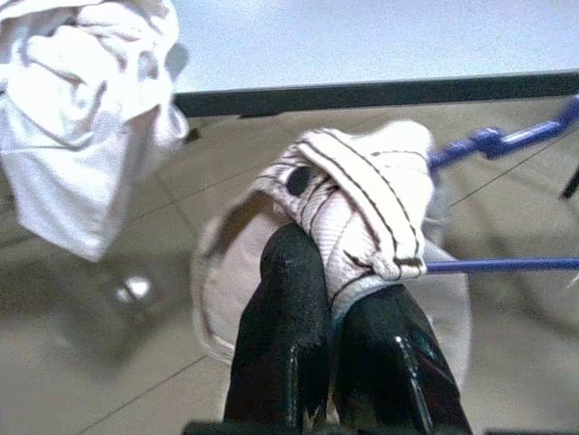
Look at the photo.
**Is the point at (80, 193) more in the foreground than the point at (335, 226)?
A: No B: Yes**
A: No

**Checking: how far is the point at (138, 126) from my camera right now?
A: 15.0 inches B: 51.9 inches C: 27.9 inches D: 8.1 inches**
D: 8.1 inches

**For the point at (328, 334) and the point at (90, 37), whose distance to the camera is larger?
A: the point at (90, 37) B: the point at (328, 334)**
A: the point at (90, 37)

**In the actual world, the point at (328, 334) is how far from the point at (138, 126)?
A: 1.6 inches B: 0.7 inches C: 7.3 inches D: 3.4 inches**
C: 7.3 inches

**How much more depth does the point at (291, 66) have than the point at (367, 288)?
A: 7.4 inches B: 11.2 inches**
A: 7.4 inches

